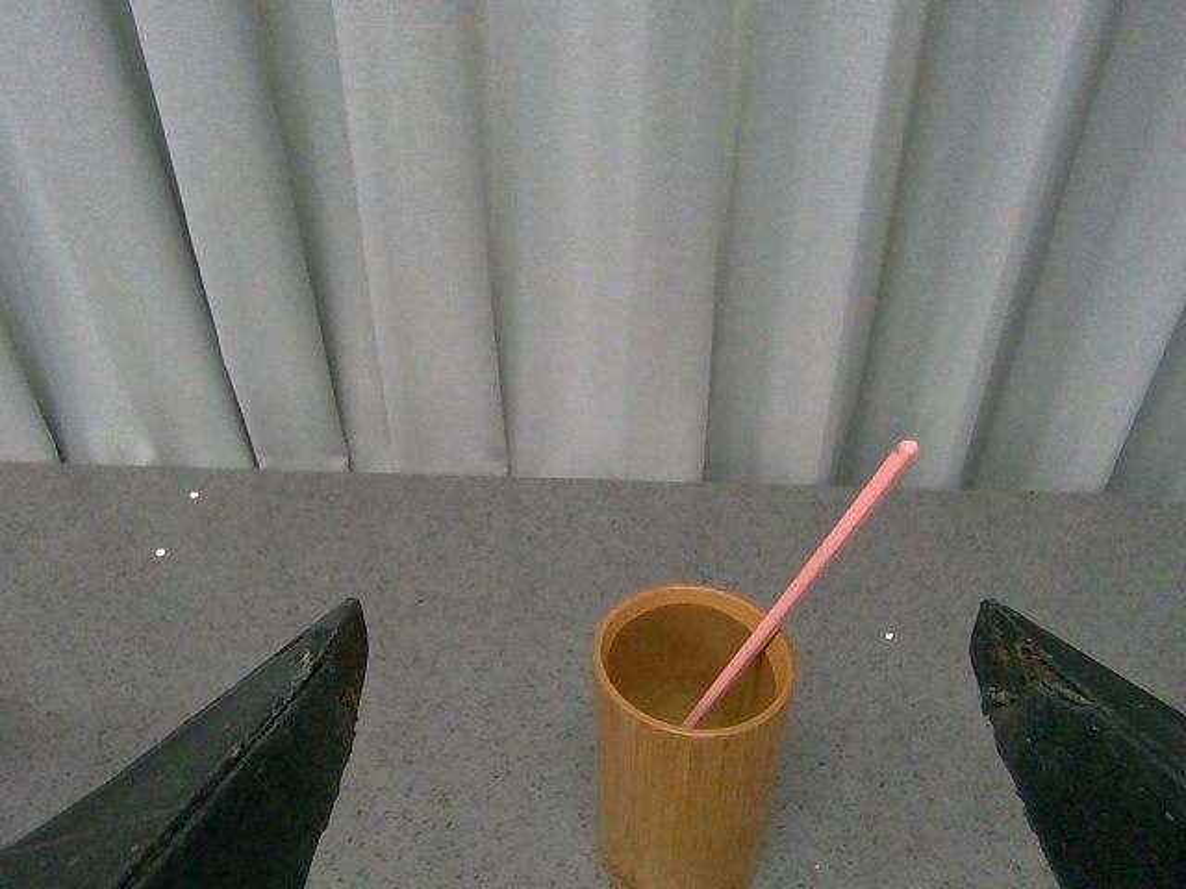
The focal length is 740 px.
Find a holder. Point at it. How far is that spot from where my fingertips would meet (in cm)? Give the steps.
Where the fingertips would meet: at (651, 619), depth ≈ 10.0 cm
Holder: at (690, 751), depth ≈ 27.3 cm
Forward = object depth - fingertip depth = 27.3 - 10.0 = 17.3 cm
Right of the fingertips ≈ 2.8 cm
Down from the fingertips ≈ 8.8 cm
Distance = √(forward² + right² + down²) = √(17.3² + 2.8² + 8.8²) = 19.6 cm
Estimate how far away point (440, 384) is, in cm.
59.6
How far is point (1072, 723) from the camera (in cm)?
8.1
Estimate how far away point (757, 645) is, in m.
0.31
